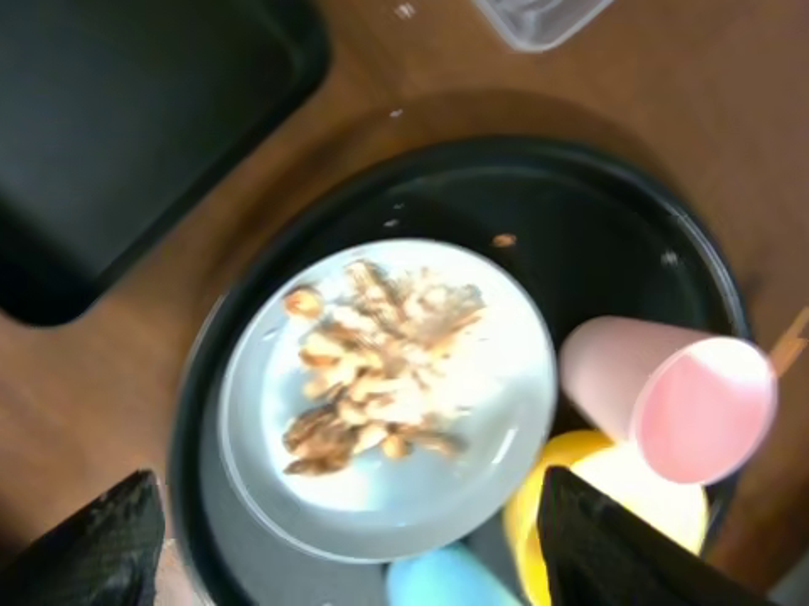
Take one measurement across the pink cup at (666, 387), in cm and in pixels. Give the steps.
Physical size ≈ 7.2 cm
Opposite edges: (651, 466), (679, 328)
Size in pixels = √((679 - 651)² + (466 - 328)²) = 141 px
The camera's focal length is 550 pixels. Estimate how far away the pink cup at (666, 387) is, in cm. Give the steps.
Depth = focal length × physical size / size in pixels = 550 × 7.2 / 141 = 28.1 cm
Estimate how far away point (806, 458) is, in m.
0.403
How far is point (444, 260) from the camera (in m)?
0.294
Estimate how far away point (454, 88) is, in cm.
29.0
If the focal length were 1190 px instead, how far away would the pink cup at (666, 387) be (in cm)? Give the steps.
Depth = focal length × physical size / size in pixels = 1190 × 7.2 / 141 = 60.8 cm
